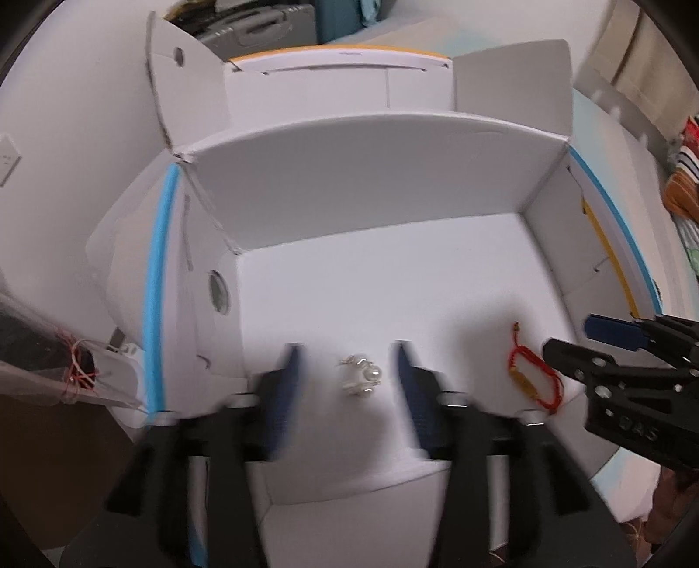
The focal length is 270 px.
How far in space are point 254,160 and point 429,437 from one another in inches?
6.81

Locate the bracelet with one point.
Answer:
(531, 378)

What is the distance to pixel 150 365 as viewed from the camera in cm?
8.5

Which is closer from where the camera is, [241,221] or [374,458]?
[374,458]

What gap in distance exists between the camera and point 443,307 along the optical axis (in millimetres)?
222

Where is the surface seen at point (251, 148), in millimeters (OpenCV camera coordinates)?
(-59, -86, 144)

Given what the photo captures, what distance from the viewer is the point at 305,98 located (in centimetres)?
30.2

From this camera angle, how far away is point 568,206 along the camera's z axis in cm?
19.6

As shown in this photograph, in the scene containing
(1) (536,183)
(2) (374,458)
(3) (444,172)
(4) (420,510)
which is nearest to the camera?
(4) (420,510)

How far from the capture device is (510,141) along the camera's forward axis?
17.1 centimetres

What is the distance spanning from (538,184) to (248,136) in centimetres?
28.5

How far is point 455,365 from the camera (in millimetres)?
203

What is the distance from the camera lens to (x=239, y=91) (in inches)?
10.75

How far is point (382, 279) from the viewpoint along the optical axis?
23.1 centimetres

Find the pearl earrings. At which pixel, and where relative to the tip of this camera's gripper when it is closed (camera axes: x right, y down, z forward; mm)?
(361,376), offset (11, 33, 67)

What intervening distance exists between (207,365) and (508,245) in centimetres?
29.5

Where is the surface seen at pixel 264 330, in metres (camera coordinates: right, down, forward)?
(-0.067, 0.035, 0.212)

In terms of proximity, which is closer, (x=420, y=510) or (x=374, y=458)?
(x=420, y=510)

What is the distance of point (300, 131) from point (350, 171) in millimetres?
51
